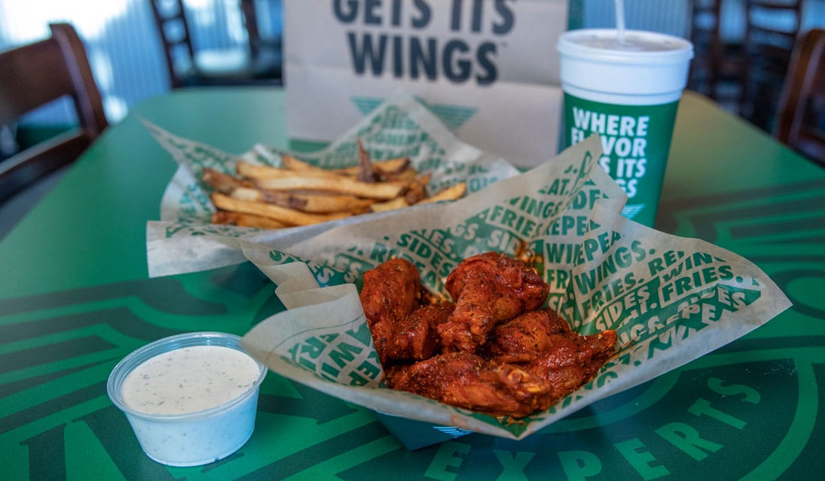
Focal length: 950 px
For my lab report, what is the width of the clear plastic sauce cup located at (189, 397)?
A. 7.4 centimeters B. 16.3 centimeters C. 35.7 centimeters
A
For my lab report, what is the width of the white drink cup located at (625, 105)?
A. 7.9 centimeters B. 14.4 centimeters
A
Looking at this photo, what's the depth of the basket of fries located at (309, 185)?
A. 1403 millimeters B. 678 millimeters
B
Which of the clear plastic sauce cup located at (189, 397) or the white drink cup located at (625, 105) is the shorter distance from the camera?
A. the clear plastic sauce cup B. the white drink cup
A
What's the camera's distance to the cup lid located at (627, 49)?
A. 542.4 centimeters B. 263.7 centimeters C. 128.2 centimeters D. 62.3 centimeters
D
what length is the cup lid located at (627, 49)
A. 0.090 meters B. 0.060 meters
A
